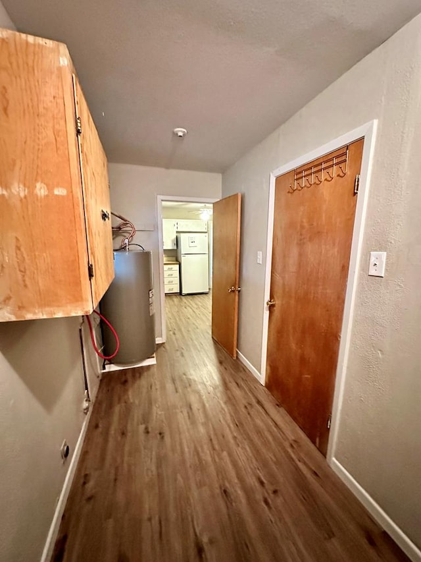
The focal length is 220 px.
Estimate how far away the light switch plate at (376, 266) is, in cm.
108.1
